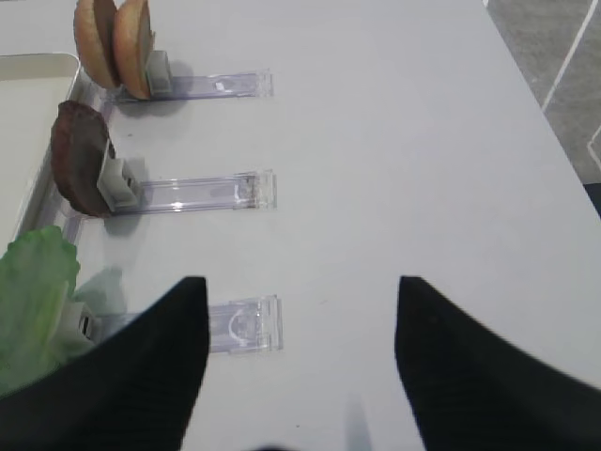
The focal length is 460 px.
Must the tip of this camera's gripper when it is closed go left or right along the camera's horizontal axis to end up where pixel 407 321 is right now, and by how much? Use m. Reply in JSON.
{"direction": "right", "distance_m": 0.026}

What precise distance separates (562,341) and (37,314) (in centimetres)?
34.8

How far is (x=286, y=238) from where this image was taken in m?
0.384

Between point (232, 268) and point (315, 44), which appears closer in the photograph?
point (232, 268)

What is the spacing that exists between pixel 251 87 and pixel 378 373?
323mm

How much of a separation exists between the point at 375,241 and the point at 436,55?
269 mm

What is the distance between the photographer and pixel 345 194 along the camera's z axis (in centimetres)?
41.0

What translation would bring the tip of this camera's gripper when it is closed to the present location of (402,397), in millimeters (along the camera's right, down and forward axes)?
(67, 99, 185)

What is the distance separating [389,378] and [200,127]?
0.296 meters

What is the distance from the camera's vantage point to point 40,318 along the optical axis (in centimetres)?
27.8

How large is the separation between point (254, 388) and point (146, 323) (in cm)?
24.2

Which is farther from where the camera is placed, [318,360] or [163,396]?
[318,360]

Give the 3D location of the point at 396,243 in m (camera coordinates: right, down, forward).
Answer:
(0.077, 0.027, 0.379)

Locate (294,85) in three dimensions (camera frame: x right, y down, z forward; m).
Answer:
(-0.010, -0.138, 0.500)

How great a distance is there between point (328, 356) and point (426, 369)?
0.773 feet

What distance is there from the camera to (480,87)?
49.5 cm

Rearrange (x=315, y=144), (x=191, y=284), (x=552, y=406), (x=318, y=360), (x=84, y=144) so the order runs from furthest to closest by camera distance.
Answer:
1. (x=315, y=144)
2. (x=84, y=144)
3. (x=318, y=360)
4. (x=191, y=284)
5. (x=552, y=406)

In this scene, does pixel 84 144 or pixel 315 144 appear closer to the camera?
pixel 84 144

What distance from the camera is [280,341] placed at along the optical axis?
331 mm

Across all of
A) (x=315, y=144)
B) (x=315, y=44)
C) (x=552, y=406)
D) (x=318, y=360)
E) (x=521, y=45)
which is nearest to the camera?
(x=552, y=406)

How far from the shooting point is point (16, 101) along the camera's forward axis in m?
0.494

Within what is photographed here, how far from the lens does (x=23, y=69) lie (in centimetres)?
50.8

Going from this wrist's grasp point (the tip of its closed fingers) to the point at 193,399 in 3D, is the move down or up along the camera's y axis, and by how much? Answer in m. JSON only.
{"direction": "down", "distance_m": 0.020}

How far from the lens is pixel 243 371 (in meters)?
0.318

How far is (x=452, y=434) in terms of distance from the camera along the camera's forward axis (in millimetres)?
85

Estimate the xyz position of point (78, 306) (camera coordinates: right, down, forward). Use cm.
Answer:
(-15.2, 6.4, 31.1)

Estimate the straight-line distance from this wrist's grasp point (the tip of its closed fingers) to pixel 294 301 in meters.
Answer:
0.232
